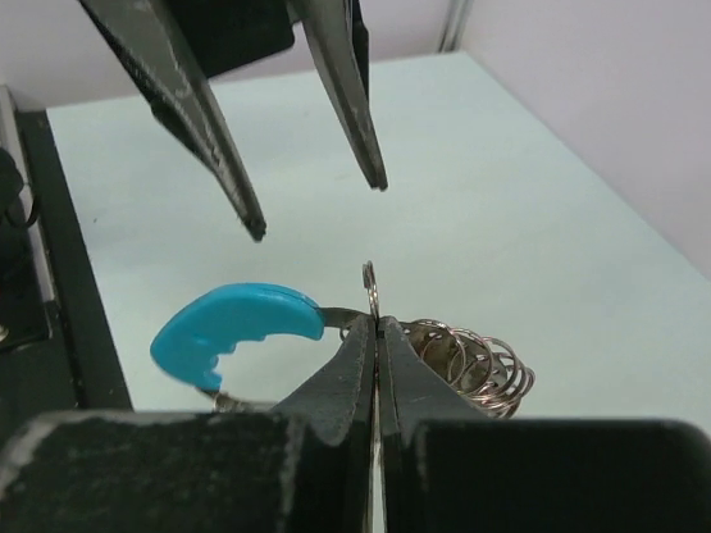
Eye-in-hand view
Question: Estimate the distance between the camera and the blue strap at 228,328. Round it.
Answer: approx. 0.18 m

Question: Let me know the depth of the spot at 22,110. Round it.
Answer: approx. 0.71 m

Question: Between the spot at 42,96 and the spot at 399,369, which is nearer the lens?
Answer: the spot at 399,369

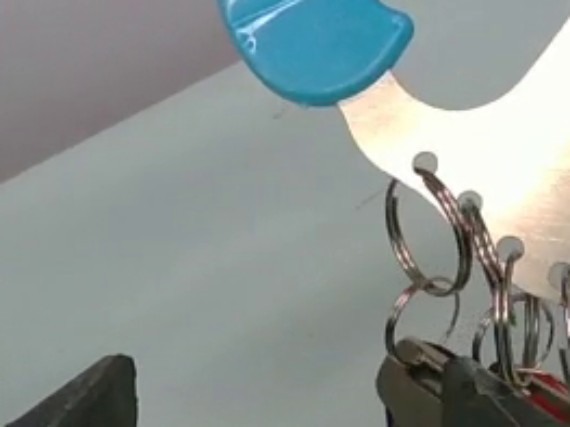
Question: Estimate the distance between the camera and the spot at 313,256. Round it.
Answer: approx. 0.54 m

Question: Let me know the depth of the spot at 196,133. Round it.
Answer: approx. 0.68 m

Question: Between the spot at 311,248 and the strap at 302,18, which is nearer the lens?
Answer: the strap at 302,18

